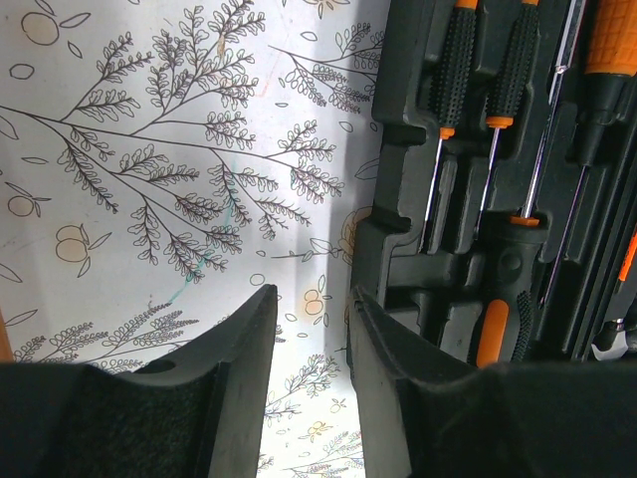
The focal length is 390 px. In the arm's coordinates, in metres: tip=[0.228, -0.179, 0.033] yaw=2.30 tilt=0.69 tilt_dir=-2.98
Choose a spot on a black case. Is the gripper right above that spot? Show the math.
Black case: pixel (428, 288)
Spot straight below the gripper: (289, 270)
Offset right in the image ≈ 0.068 m
Offset up in the image ≈ -0.015 m
Image right, in the arm's axes = (cos(yaw), sin(yaw)) = (cos(2.30), sin(2.30)) = (-0.666, 0.746)
Image up, in the arm's axes = (-sin(yaw), cos(yaw)) = (-0.746, -0.666)
Move = offset right · image right + offset up · image up = 0.068 · (-0.666, 0.746) + (-0.015) · (-0.746, -0.666) = (-0.034, 0.061) m
New position = tip + move = (0.228, -0.179) + (-0.034, 0.061) = (0.194, -0.118) m
Distance to move = √((-0.034)² + 0.061²) = 0.070 m
Lined up (within 0.02 m)? 0.070 ≥ 0.02, so no
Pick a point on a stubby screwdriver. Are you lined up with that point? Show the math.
Stubby screwdriver: pixel (505, 95)
Spot straight below the gripper: (289, 270)
Offset right in the image ≈ 0.084 m
Offset up in the image ≈ 0.074 m
Image right, in the arm's axes = (cos(yaw), sin(yaw)) = (cos(2.30), sin(2.30)) = (-0.666, 0.746)
Image up, in the arm's axes = (-sin(yaw), cos(yaw)) = (-0.746, -0.666)
Move = offset right · image right + offset up · image up = 0.084 · (-0.666, 0.746) + 0.074 · (-0.746, -0.666) = (-0.111, 0.013) m
New position = tip + move = (0.228, -0.179) + (-0.111, 0.013) = (0.117, -0.166) m
Distance to move = √((-0.111)² + 0.013²) = 0.112 m
Lined up (within 0.02 m)? 0.112 ≥ 0.02, so no
